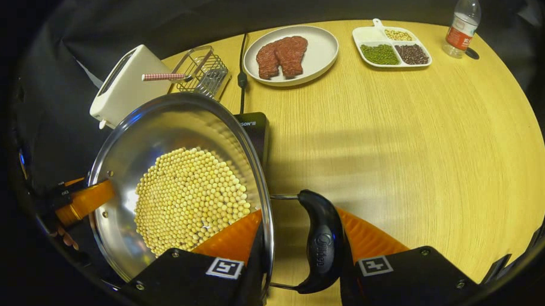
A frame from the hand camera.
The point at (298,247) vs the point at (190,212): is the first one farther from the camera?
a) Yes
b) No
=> a)
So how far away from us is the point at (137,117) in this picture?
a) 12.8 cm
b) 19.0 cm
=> b)
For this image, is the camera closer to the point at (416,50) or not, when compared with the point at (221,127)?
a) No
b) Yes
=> a)
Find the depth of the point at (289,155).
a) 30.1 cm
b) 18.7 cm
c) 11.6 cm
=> a)
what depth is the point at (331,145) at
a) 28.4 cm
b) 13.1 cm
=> a)
